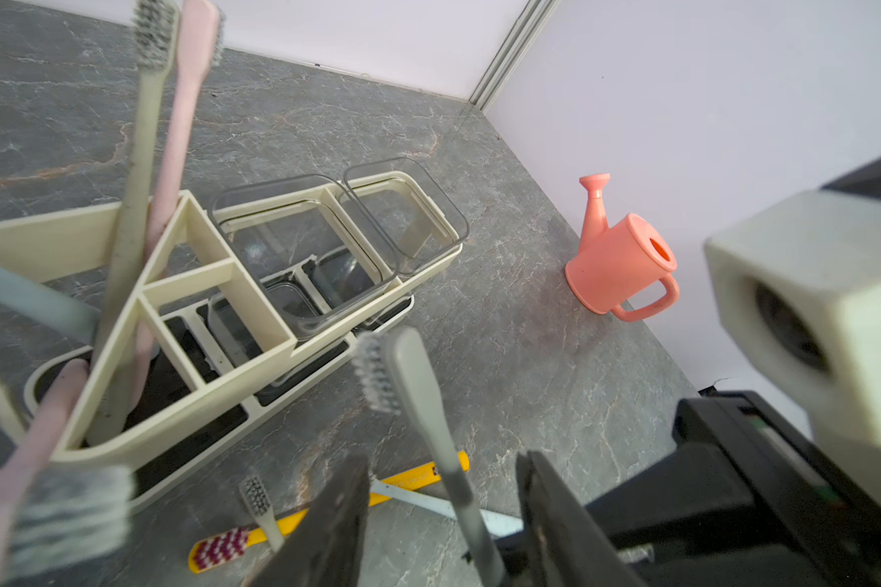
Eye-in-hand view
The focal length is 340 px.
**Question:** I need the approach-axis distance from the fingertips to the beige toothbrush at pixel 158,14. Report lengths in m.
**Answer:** 0.07 m

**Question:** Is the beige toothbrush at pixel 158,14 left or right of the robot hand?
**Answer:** Left

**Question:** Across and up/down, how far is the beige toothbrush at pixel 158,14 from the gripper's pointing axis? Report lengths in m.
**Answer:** Left: 0.09 m, up: 0.11 m

